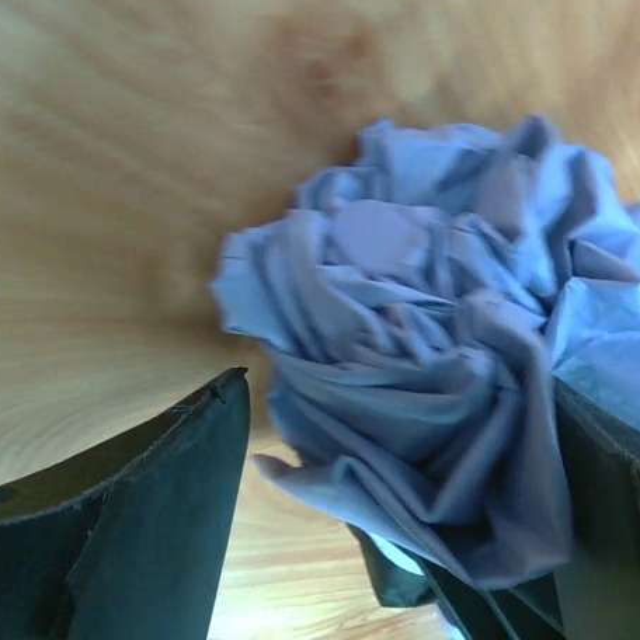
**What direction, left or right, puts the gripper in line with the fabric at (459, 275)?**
right

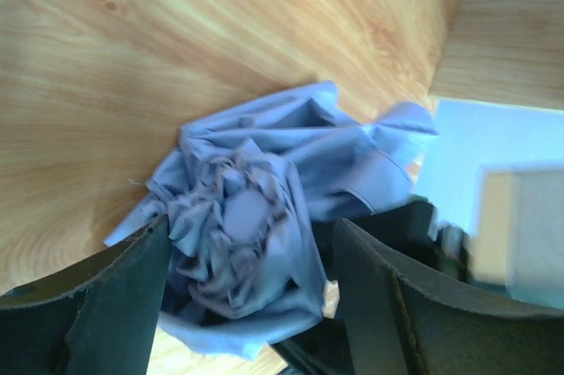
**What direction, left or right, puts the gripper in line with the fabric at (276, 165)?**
right

